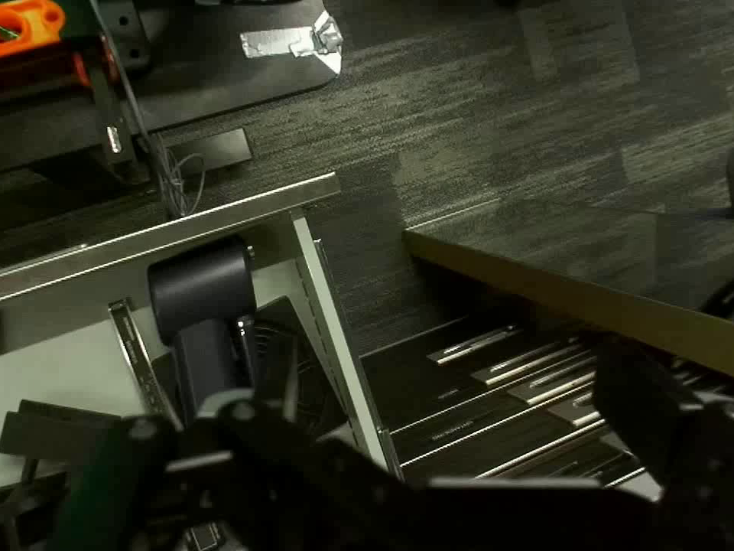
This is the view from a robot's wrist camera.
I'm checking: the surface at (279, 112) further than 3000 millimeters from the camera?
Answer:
No
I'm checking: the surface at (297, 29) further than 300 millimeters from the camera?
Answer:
Yes
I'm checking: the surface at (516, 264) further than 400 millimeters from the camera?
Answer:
Yes
